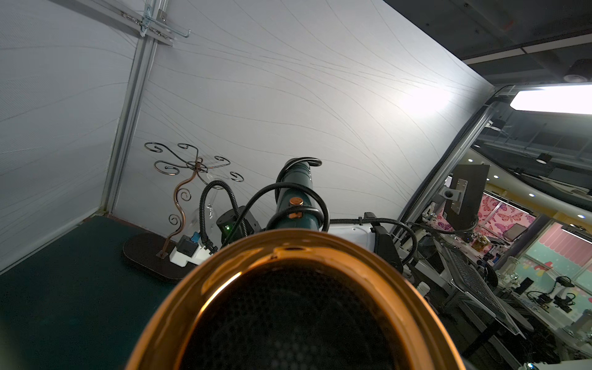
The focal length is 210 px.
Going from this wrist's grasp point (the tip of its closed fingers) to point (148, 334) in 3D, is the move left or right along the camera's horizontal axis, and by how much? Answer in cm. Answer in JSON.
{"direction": "left", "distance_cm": 3.8}

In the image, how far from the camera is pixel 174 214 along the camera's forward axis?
0.61 m

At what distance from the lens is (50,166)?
0.47m

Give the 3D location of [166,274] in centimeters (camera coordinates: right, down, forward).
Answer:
(-36.2, 25.7, 59.6)

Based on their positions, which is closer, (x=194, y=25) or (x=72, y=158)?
(x=72, y=158)

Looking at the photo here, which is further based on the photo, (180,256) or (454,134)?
(454,134)

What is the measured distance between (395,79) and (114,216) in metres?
1.02

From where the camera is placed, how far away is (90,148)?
0.56 meters

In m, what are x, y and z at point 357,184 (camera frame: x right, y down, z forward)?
(0.241, 0.021, 0.773)

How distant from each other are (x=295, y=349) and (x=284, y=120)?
0.67 metres

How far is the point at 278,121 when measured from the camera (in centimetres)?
68.6

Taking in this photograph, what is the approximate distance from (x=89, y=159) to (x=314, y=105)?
667mm

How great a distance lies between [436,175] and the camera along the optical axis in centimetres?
76.5

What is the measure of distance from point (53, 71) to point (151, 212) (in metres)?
0.47

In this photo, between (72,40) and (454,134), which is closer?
(72,40)

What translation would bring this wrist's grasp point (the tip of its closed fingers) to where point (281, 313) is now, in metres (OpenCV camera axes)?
(-0.003, -0.012, -0.032)

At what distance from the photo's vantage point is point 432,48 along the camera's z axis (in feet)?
2.12

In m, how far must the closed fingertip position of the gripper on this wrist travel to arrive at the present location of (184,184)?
0.58

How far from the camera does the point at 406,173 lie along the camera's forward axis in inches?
30.36

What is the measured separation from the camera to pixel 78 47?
42.2cm

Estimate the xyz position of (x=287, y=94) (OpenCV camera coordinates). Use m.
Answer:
(-0.016, -0.251, 0.662)

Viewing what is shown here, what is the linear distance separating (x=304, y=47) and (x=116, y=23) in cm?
46.9

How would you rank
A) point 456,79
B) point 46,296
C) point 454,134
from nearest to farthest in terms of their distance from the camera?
point 46,296, point 456,79, point 454,134

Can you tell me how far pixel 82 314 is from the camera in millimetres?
448

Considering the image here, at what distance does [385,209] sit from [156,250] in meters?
0.81

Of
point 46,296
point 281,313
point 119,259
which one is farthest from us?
point 119,259

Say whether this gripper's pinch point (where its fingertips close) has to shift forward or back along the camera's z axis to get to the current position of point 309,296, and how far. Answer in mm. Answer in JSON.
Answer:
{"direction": "back", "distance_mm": 29}
